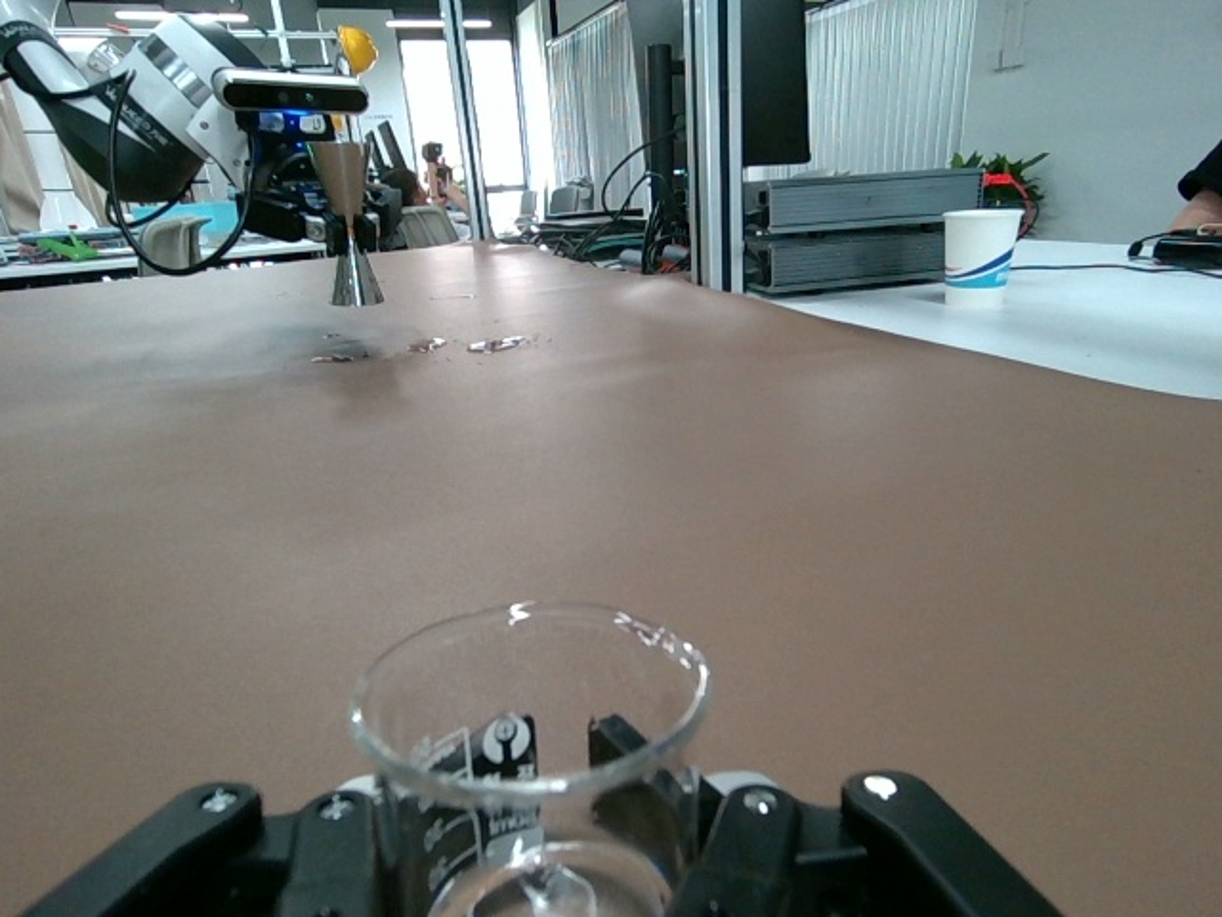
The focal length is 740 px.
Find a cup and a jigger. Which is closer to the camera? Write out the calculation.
Cup: at (524, 730), depth ~ 14.6 cm
Jigger: at (337, 161), depth ~ 54.6 cm
Comparison: 14.6 < 54.6
Answer: cup
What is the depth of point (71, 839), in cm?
15.7
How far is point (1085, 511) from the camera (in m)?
0.267
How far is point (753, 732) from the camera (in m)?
0.174
